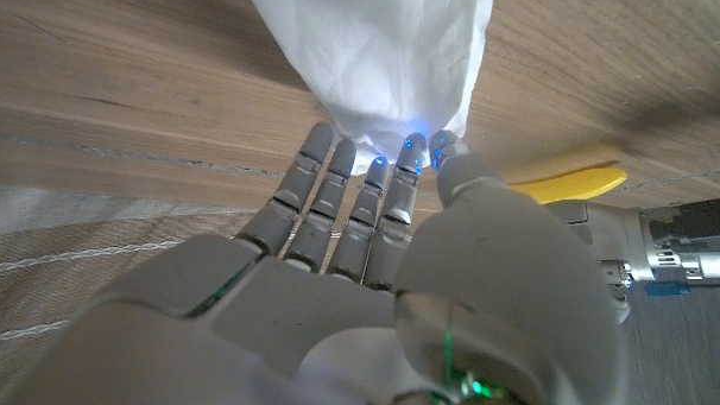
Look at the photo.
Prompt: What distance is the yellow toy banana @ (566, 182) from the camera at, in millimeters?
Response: 349 millimeters

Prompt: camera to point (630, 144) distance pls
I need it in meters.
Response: 0.273 meters

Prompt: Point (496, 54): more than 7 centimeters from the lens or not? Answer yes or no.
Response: yes

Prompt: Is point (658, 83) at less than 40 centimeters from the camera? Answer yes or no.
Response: yes

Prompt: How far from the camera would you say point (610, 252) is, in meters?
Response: 0.244 meters

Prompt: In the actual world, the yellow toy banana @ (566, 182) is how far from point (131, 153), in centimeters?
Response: 53.3 centimeters

